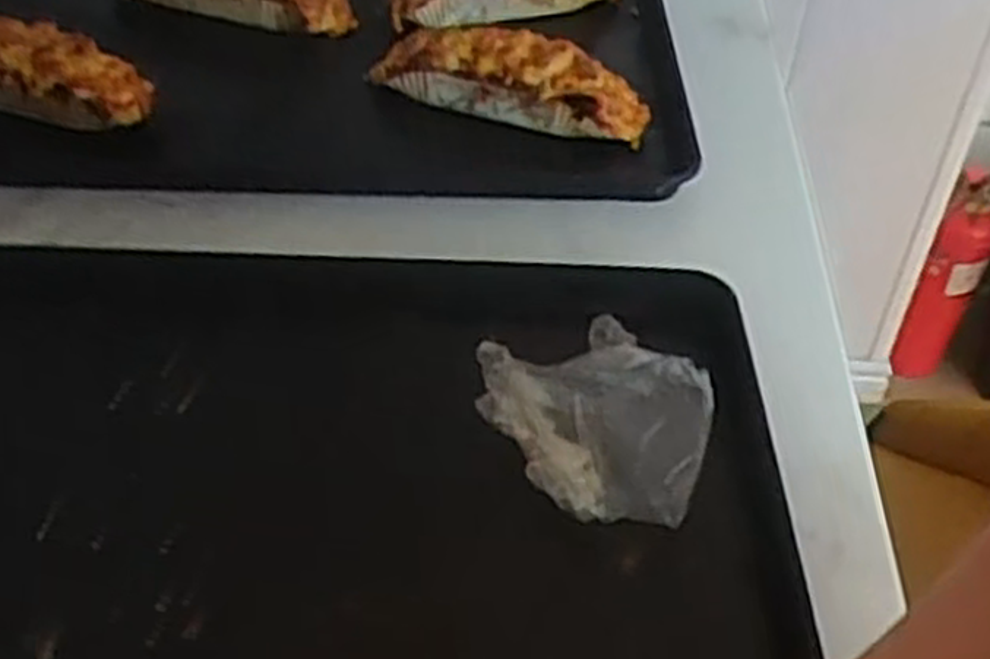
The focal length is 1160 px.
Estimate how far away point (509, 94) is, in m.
0.853
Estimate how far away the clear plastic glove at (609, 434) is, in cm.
62.1
